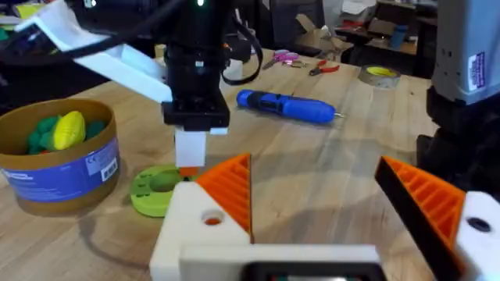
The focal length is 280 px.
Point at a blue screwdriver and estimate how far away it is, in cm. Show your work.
Location: (285, 107)
Endpoints: (237, 98), (335, 115)
Apparent size = √((335 - 237)² + (115 - 98)²) = 99 px
Actual size ≈ 20.4 cm
Depth = focal length · actual size / apparent size = 280 · 20.4 / 99 = 57.7 cm
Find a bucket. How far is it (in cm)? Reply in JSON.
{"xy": [58, 168], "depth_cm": 30.8}
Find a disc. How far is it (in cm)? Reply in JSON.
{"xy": [152, 191], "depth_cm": 36.7}
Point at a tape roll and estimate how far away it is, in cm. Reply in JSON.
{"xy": [381, 76], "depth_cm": 76.4}
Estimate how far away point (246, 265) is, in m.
0.104
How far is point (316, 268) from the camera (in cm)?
10.7
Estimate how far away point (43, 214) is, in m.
0.353
